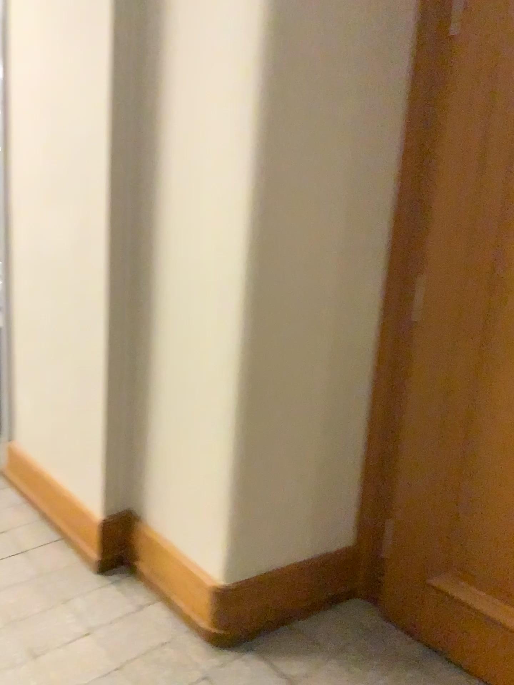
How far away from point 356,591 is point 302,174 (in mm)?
1606

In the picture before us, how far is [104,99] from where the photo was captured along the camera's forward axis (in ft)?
6.66

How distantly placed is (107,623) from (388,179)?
1.87 meters

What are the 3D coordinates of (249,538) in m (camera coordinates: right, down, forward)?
(-0.02, 0.72, 2.02)

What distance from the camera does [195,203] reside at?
186cm

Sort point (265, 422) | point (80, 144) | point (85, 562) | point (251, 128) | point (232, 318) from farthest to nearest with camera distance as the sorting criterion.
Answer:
1. point (85, 562)
2. point (80, 144)
3. point (265, 422)
4. point (232, 318)
5. point (251, 128)

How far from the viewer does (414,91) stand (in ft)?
6.25

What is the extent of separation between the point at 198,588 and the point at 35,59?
219 centimetres

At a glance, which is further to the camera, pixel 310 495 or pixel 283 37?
pixel 310 495

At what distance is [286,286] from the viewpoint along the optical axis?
6.17ft

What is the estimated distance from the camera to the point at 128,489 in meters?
2.34

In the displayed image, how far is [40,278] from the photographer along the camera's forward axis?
2.50 meters

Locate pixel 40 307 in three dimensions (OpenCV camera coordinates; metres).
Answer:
(-0.96, -0.12, 2.53)

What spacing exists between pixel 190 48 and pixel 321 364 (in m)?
1.13

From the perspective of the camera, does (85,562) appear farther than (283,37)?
Yes

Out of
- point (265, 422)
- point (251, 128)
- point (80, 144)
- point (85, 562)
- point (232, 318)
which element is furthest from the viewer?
point (85, 562)

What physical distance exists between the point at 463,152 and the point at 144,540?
1795 millimetres

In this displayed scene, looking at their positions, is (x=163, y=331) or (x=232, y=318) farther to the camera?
(x=163, y=331)

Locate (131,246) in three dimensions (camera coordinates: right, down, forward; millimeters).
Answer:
(-477, -340, 2172)

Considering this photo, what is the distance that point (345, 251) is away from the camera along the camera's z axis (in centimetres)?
199

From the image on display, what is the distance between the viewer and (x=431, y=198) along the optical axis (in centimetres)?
187

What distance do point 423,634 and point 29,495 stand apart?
6.07 feet

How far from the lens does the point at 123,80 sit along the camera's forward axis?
80.7 inches
